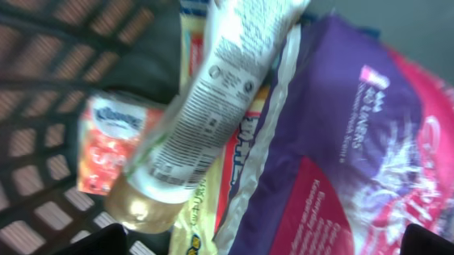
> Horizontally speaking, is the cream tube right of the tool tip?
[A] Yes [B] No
B
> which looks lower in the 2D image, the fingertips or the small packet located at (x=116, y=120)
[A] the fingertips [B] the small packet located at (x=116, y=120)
A
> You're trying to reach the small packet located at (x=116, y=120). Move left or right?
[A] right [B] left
B
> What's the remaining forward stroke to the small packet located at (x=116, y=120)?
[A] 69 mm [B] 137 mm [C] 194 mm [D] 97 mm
D
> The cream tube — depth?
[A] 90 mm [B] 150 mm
B
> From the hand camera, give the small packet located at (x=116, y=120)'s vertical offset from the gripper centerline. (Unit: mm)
up: 9 mm
